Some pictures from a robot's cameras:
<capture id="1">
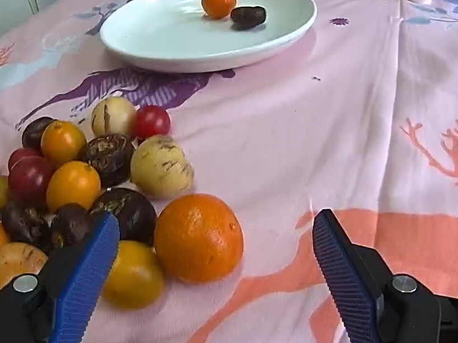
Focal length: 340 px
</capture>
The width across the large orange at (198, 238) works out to 4.4 cm.
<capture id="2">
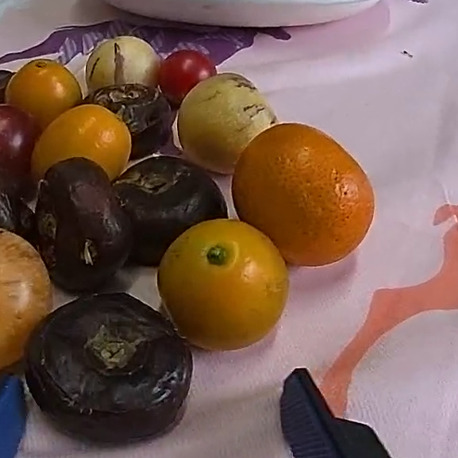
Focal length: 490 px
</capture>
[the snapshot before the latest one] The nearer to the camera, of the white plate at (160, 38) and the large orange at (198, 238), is the large orange.
